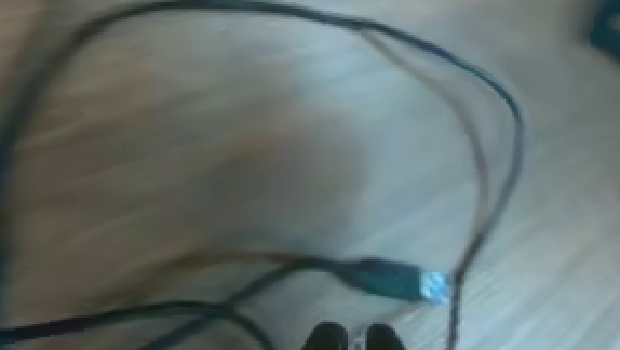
> how far away is the silver-tipped plug at (415, 286) from the camera in this shot
(in cm)
About 31 cm.
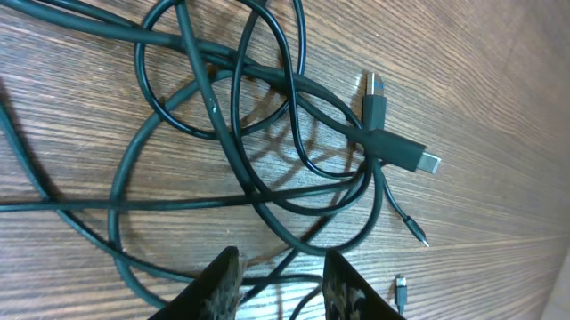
> how far away is the spot at pixel (143, 30) from the camera in this shot
(in cm)
About 10 cm.
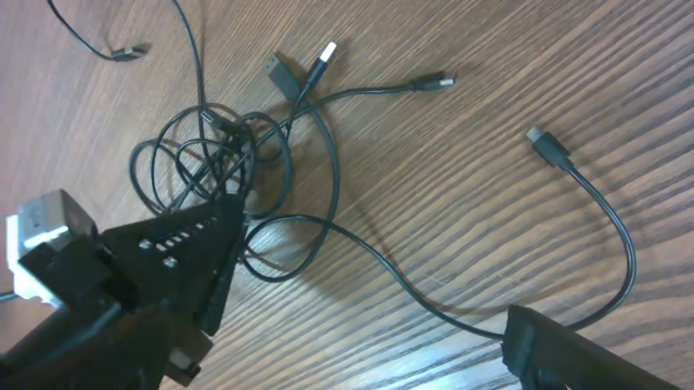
> how far away is the spot at pixel (347, 56) from the camera in this shot
(in cm)
About 22 cm.
